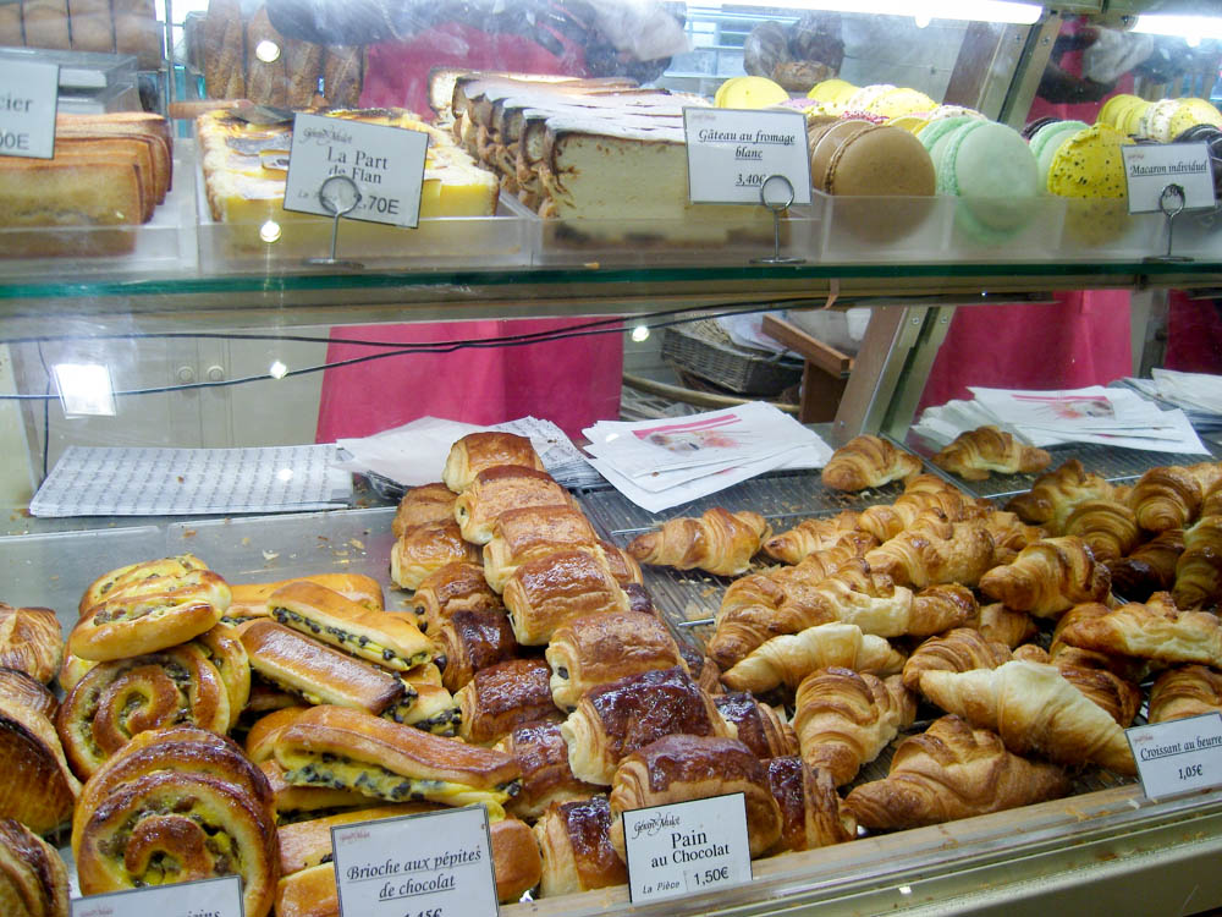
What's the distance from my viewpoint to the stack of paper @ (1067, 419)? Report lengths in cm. 158.3
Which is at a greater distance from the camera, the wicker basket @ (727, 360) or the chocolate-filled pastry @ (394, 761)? wicker basket
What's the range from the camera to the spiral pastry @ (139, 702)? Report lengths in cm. 92.6
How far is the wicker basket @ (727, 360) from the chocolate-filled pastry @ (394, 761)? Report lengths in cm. 127.5
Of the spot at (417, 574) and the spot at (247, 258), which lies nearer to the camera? spot at (247, 258)
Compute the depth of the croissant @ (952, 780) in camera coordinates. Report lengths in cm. 97.8
